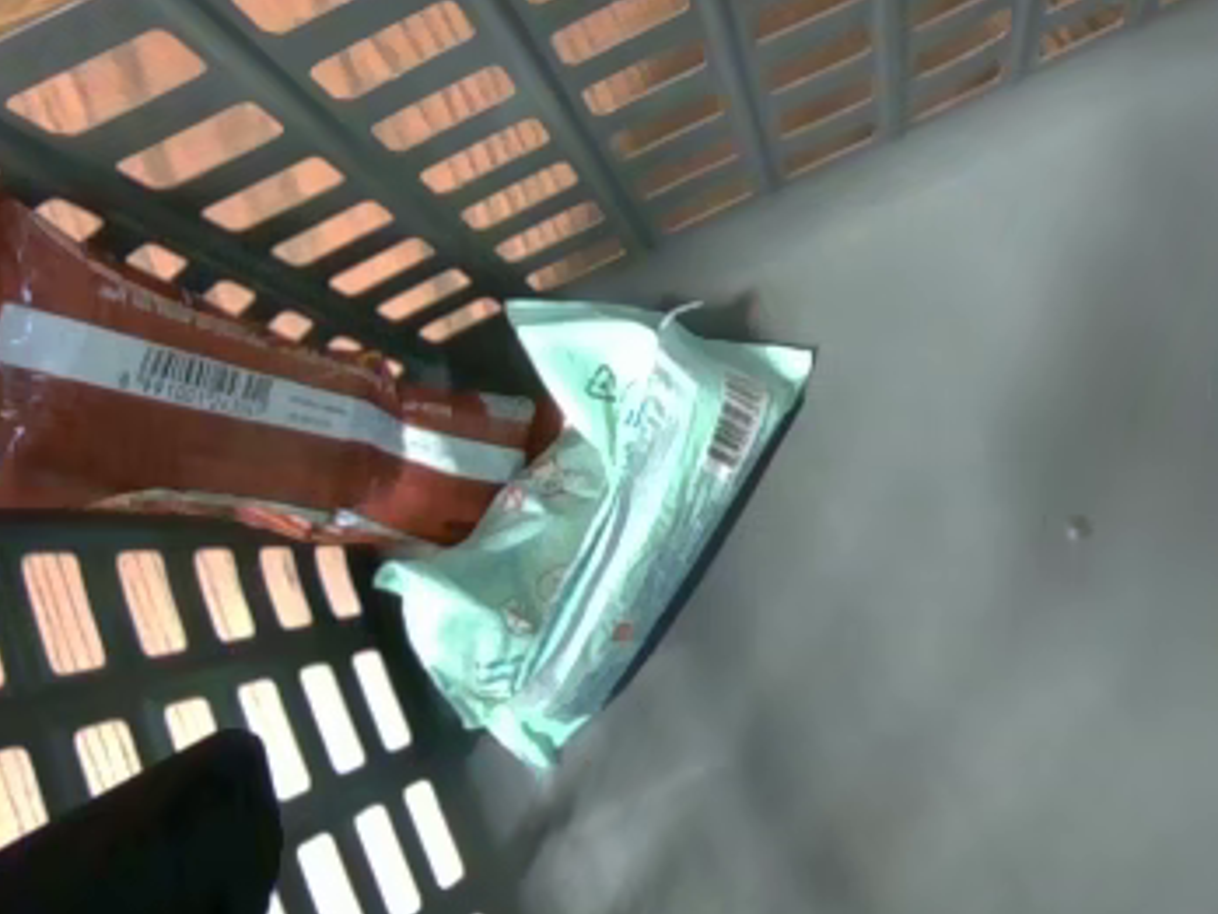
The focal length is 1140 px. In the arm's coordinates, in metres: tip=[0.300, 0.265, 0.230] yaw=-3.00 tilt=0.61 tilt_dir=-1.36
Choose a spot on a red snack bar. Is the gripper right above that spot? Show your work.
Red snack bar: pixel (110, 400)
Where the gripper would land: (798, 640)
Error right in the picture ≈ -0.113 m
Error up in the picture ≈ 0.045 m
Picture right, in the arm's axes = (cos(yaw), sin(yaw)) = (cos(-3.00), sin(-3.00)) = (-0.990, -0.141)
Picture up, in the arm's axes = (-sin(yaw), cos(yaw)) = (0.141, -0.990)
Move = error right · picture right + error up · picture up = -0.113 · (-0.990, -0.141) + 0.045 · (0.141, -0.990) = (0.118, -0.029) m
Goal = tip + move = (0.300, 0.265) + (0.118, -0.029) = (0.418, 0.236) m
Length of the move = √(0.118² + (-0.029)²) = 0.122 m
Lined up (within 0.02 m)? 0.122 ≥ 0.02, so no
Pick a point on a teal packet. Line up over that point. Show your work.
Teal packet: pixel (537, 600)
Where the gripper would land: (798, 640)
Error right in the picture ≈ -0.061 m
Error up in the picture ≈ 0.011 m
Picture right, in the arm's axes = (cos(yaw), sin(yaw)) = (cos(-3.00), sin(-3.00)) = (-0.990, -0.141)
Picture up, in the arm's axes = (-sin(yaw), cos(yaw)) = (0.141, -0.990)
Move = error right · picture right + error up · picture up = -0.061 · (-0.990, -0.141) + 0.011 · (0.141, -0.990) = (0.062, -0.002) m
Goal = tip + move = (0.300, 0.265) + (0.062, -0.002) = (0.362, 0.263) m
Length of the move = √(0.062² + (-0.002)²) = 0.062 m
Lined up already (within 0.02 m)? 0.062 ≥ 0.02, so no
